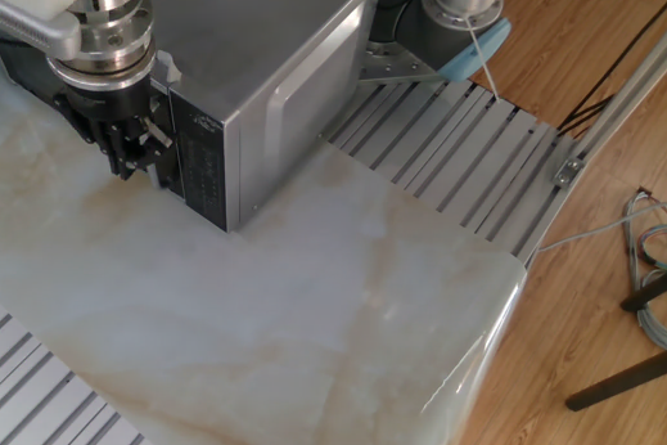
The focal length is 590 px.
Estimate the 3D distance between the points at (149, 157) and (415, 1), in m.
0.54
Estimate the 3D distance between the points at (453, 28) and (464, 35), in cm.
2.0
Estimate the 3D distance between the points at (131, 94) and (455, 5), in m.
0.52
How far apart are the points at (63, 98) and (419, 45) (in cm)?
56.7
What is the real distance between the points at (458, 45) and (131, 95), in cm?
55.1
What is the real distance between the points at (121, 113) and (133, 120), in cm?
2.3
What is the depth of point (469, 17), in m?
0.82
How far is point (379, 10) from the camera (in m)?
0.93
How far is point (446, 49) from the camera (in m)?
0.87
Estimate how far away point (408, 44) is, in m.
0.93
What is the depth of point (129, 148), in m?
0.59
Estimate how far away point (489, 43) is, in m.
0.85
